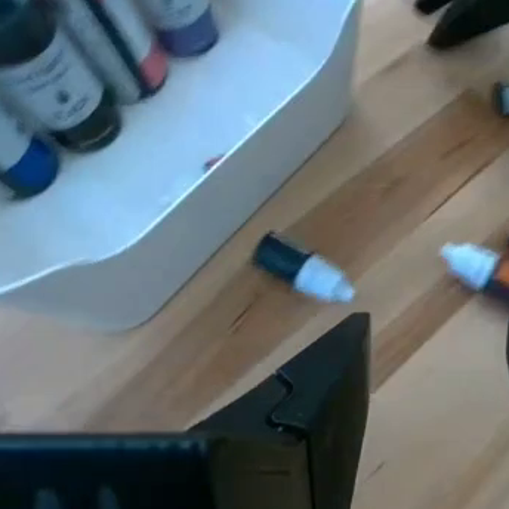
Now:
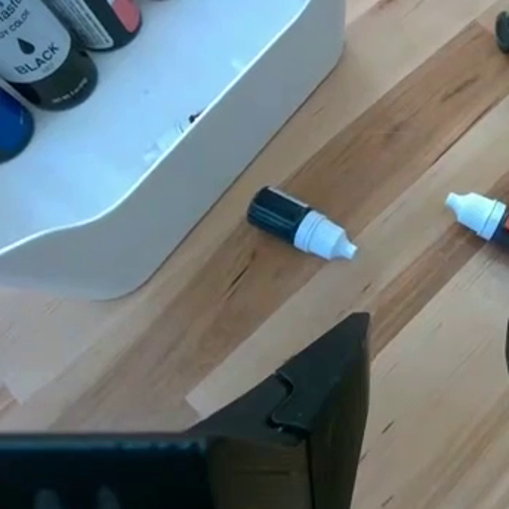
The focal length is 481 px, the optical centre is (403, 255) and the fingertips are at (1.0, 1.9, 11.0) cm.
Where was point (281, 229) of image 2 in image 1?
[283, 272]
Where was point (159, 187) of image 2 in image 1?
[175, 227]
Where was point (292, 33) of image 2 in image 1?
[306, 91]
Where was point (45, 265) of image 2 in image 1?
[61, 297]
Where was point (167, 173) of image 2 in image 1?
[183, 215]
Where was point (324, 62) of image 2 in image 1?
[332, 120]
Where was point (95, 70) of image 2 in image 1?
[120, 118]
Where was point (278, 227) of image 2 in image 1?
[281, 269]
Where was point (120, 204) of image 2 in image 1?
[139, 240]
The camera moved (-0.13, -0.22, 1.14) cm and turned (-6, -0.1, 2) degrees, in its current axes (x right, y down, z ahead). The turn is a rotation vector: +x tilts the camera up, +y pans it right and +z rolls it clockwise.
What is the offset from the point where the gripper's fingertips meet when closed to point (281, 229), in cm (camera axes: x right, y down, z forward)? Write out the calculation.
Match in image 1: (283, 272)
Lens distortion: small
Corrected for the turn = (283, 272) rotated by (6, 0.1, -2) degrees = (284, 226)
Parallax in x = 284 - 281 = 3 px, too small to triangulate
Depth by eye ≈ 21.0 cm
Right of the camera = (x - centre x) · depth / focal length = (281 - 403) · 21.0 / 481 = -5.3 cm
Down from the camera = (y - centre y) · depth / focal length = (229 - 255) · 21.0 / 481 = -1.1 cm
Offset = (right, down, depth) - fingertips = (-5.3, -1.1, 21.0) - (1.0, 1.9, 11.0) = (-6.3, -3.0, 10.0) cm
Is that point where the fingertips would close? no
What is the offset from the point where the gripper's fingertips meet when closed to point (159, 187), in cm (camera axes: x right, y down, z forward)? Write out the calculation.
Match in image 1: (175, 227)
Lens distortion: small, but there's too little parallax to triangulate reliably
Depth by eye ≈ 17.0 cm
Right of the camera = (x - centre x) · depth / focal length = (159 - 403) · 17.0 / 481 = -8.6 cm
Down from the camera = (y - centre y) · depth / focal length = (187 - 255) · 17.0 / 481 = -2.4 cm
Offset = (right, down, depth) - fingertips = (-8.6, -2.4, 17.0) - (1.0, 1.9, 11.0) = (-9.6, -4.3, 6.0) cm
Is that point where the fingertips would close? no
